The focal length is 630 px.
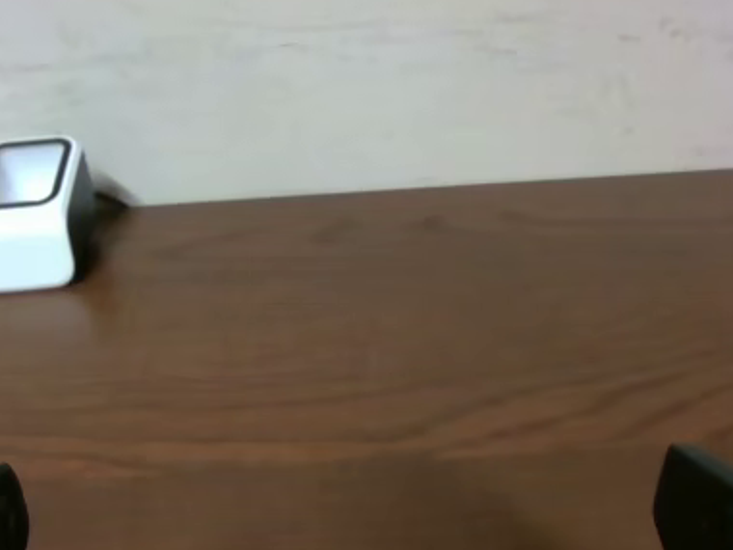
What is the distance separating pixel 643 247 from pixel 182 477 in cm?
37.7

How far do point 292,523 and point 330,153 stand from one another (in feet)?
1.255

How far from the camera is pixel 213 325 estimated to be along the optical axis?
42.1cm

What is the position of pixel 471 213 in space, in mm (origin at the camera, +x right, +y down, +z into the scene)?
(92, -54, 560)

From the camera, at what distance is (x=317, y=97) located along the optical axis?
562 millimetres

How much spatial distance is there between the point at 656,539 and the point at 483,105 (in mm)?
406

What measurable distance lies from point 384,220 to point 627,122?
0.248 meters

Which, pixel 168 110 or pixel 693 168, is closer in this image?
pixel 168 110

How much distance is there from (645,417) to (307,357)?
0.625 feet

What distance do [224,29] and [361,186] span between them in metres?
0.186

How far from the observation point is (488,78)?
565 mm

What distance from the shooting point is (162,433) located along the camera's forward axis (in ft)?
1.088

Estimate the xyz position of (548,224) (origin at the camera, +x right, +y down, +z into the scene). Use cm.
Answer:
(15.1, -4.2, 53.2)

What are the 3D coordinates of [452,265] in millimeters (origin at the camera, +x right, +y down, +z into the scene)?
(64, -7, 479)

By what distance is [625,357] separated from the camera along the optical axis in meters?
0.378

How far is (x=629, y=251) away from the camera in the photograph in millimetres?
488

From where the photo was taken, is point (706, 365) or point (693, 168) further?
point (693, 168)

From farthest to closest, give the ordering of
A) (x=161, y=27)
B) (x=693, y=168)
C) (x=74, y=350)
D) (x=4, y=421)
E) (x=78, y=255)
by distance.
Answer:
(x=693, y=168), (x=161, y=27), (x=78, y=255), (x=74, y=350), (x=4, y=421)

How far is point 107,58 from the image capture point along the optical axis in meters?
0.532

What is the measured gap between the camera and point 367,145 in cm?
58.7

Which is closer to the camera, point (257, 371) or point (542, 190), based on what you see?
point (257, 371)

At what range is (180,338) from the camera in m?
0.409

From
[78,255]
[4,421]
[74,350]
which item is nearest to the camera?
[4,421]
